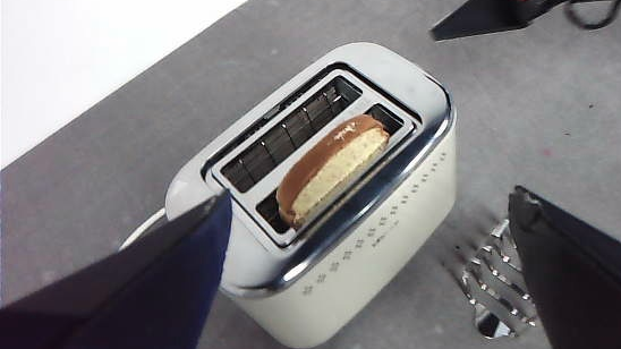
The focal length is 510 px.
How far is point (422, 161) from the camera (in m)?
0.43
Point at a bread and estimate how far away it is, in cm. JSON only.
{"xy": [329, 168], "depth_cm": 41.2}
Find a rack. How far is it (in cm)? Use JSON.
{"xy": [492, 281], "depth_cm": 52.7}
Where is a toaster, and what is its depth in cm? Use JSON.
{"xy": [363, 281], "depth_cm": 46.9}
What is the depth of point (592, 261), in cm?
9.2
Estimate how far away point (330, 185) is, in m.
0.41
